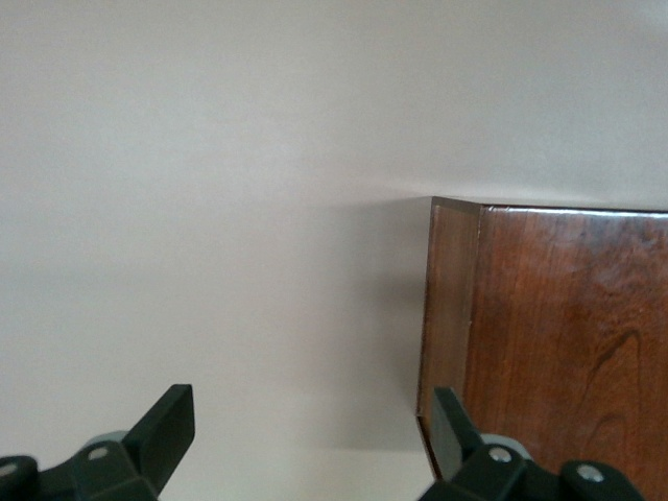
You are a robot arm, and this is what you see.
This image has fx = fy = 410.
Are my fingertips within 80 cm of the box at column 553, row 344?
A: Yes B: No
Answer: A: Yes
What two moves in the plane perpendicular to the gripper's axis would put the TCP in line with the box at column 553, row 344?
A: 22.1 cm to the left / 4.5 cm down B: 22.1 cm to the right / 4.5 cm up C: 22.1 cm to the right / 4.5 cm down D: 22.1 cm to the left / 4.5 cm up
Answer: C: 22.1 cm to the right / 4.5 cm down
